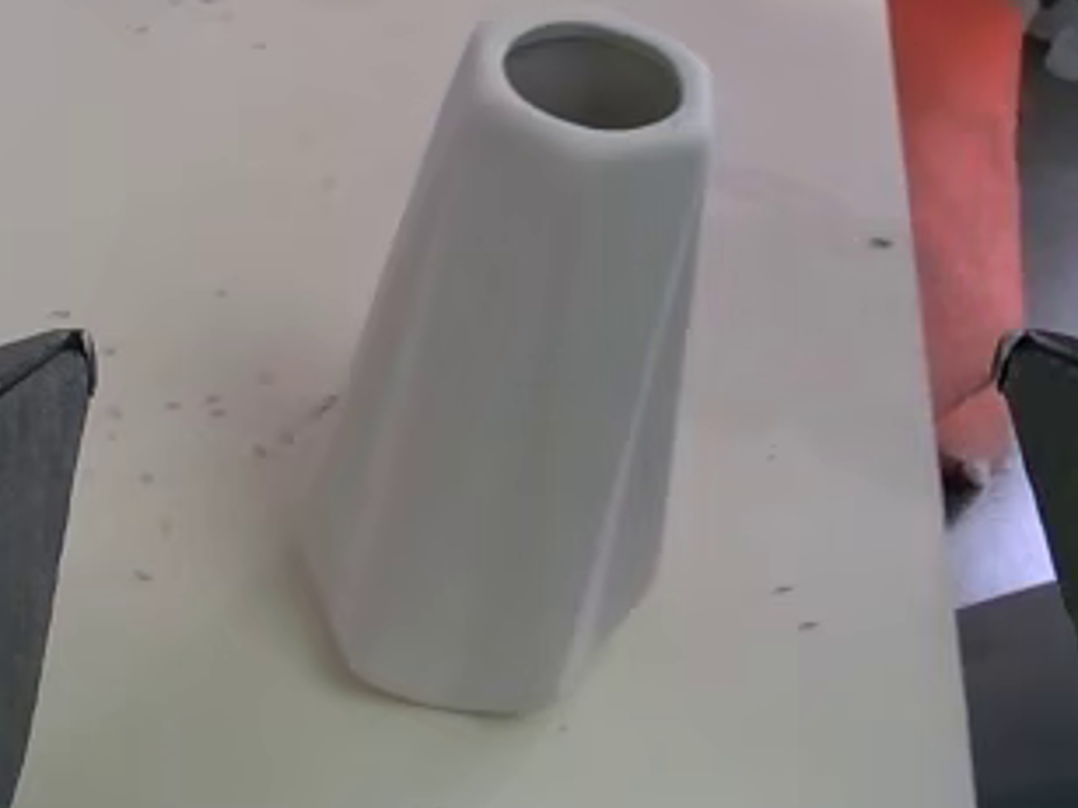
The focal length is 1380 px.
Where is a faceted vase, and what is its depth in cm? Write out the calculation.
Position in the image: (523, 379)
Edge pixels: (372, 311), (677, 416)
Size in the image = sqrt((677 - 372)**2 + (416 - 311)**2) = 323 px
True size ~ 5.7 cm
Distance from the camera = focal length * true size / size in the image = 1380 * 5.7 / 323 = 24.4 cm
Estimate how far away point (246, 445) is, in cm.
32.8
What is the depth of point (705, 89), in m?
0.214
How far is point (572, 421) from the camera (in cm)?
23.4
